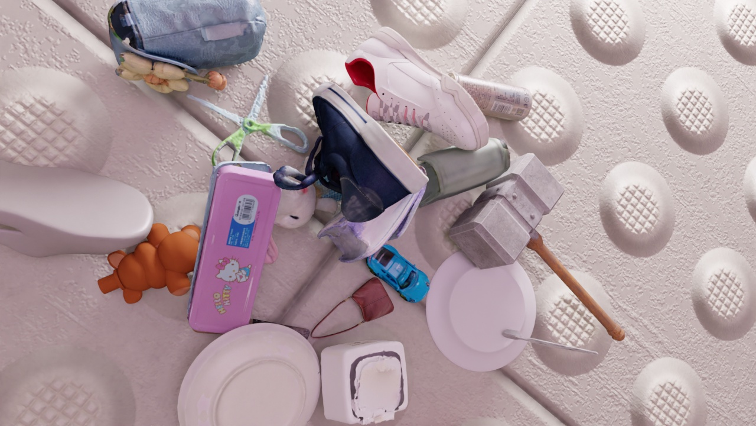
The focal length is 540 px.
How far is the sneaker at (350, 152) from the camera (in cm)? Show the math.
Edges: (317, 125), (427, 179)
Actual size across the view ≈ 14.8 cm
Size in the image = √((427 − 317)² + (179 − 125)²) = 123 px
Distance = focal length × actual size ÷ size in the image = 540 × 14.8 ÷ 123 = 65.0 cm
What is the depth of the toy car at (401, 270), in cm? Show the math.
Edges: (373, 254), (424, 297)
Actual size across the view ≈ 9.5 cm
Size in the image = √((424 − 373)² + (297 − 254)²) = 67 px
Distance = focal length × actual size ÷ size in the image = 540 × 9.5 ÷ 67 = 76.6 cm
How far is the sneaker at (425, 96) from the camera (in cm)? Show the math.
Edges: (355, 49), (477, 149)
Actual size across the view ≈ 21.6 cm
Size in the image = √((477 − 355)² + (149 − 49)²) = 158 px
Distance = focal length × actual size ÷ size in the image = 540 × 21.6 ÷ 158 = 73.8 cm
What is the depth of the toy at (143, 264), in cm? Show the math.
Edges: (107, 259), (196, 259)
Actual size across the view ≈ 10.9 cm
Size in the image = 196 − 107 = 89 px
Distance = focal length × actual size ÷ size in the image = 540 × 10.9 ÷ 89 = 66.1 cm
